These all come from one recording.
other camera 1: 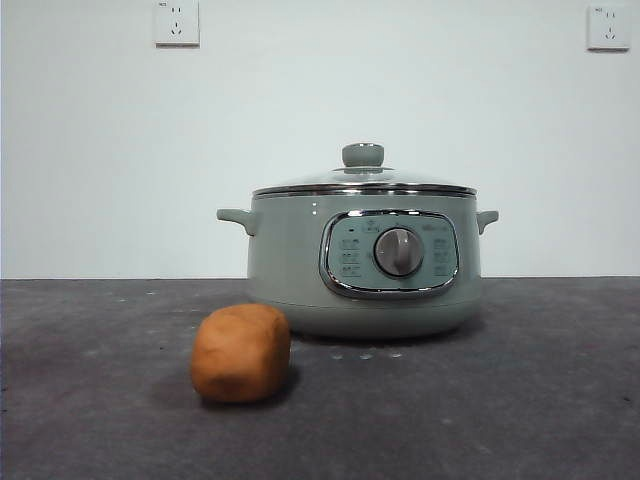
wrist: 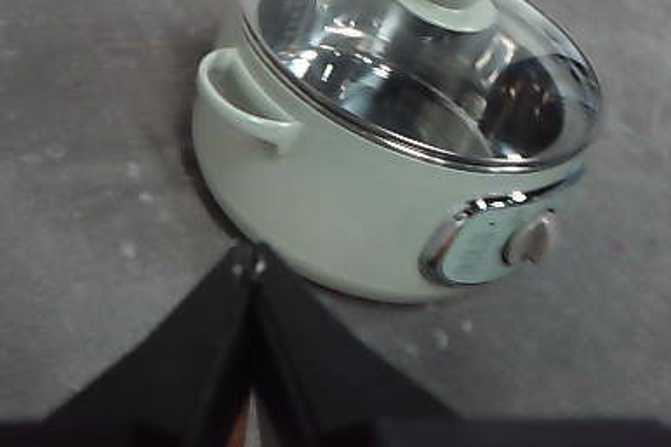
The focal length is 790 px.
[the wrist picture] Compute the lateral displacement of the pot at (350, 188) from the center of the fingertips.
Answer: 5.4 centimetres right
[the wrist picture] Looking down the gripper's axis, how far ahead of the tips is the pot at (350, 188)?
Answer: 26.7 centimetres
